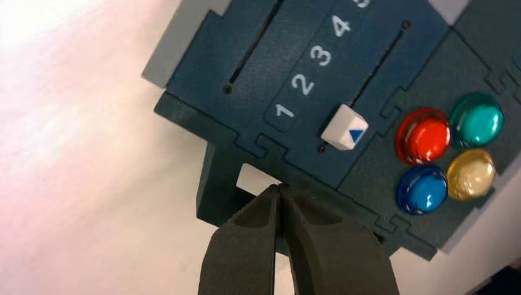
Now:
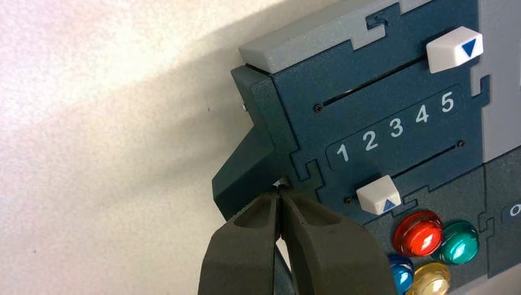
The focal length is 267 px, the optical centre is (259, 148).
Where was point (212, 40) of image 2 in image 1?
out of view
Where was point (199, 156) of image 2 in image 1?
[27, 191]
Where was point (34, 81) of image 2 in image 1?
out of view
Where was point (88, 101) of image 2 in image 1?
out of view
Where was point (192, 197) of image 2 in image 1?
[37, 234]
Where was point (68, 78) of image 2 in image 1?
out of view
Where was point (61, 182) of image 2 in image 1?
out of view
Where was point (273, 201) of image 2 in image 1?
on the gripper
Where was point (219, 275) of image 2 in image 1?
on the gripper
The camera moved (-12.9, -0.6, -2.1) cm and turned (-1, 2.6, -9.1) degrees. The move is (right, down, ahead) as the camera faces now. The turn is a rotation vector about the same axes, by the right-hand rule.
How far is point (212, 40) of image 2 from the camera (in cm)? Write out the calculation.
Match in image 1: out of view, so can't triangulate
Depth by eye ≈ 17.2 cm
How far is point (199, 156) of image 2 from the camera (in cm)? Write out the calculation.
Match in image 1: (27, 191)
Lens distortion: small
Without the rotation = (27, 191) rotated by (1, -2.6, 9.1) degrees = (2, 148)
Shift in x = 2 − 199 = -197 px
Pixels from centre = 2 − 259 = -257 px
Depth = (focal length × move right − pixels from centre × move ahead) ÷ shift = (267 × (-12.9) − (-257) × (-2.1)) ÷ (-197) = (-3444.3 − 539.7) ÷ (-197) = -3984 ÷ (-197) = 20.2 cm
